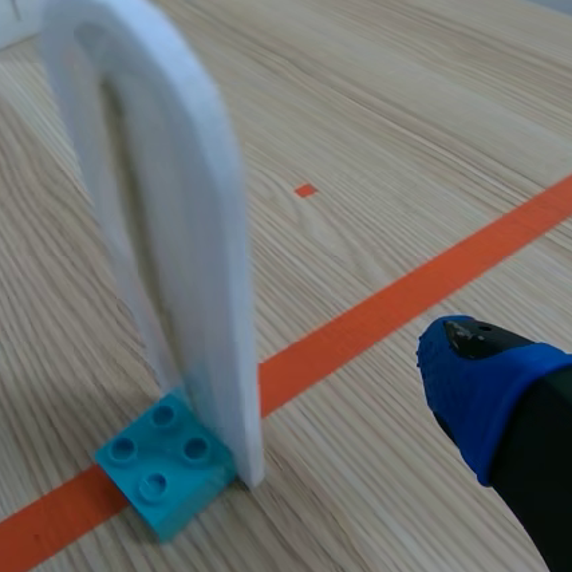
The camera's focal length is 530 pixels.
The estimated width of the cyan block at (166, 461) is 3.2 centimeters.
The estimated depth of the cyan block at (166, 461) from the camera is 16.5 centimeters.
